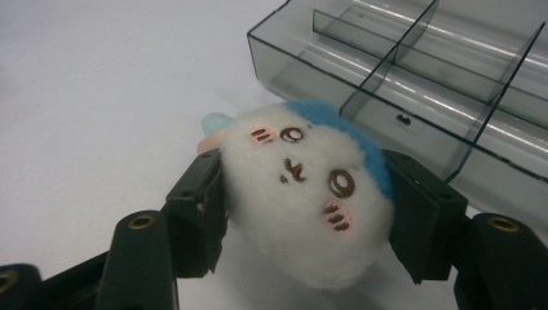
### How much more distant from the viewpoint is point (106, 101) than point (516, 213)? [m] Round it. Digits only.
0.08

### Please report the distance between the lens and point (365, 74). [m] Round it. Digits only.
0.18

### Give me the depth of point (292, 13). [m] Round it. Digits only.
0.17

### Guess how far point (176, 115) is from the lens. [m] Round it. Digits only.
0.18

